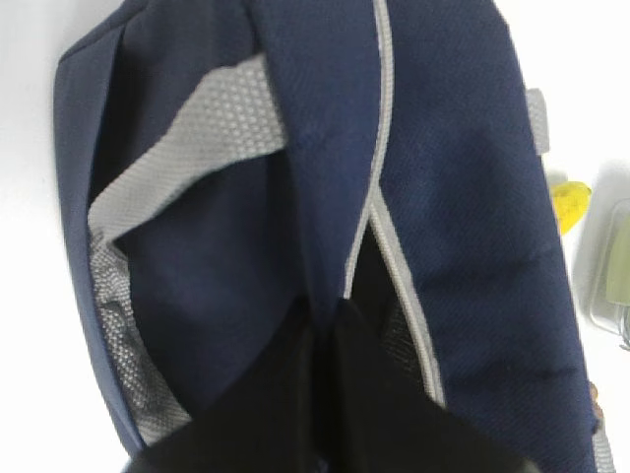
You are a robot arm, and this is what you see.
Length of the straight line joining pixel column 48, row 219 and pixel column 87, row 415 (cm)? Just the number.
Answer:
11.4
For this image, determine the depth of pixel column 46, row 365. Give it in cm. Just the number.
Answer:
27.1
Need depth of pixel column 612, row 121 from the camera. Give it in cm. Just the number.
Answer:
47.0
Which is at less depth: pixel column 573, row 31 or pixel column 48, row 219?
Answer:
pixel column 48, row 219
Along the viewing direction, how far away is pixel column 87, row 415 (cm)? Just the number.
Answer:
28.0
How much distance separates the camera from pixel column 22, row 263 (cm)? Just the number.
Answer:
26.6
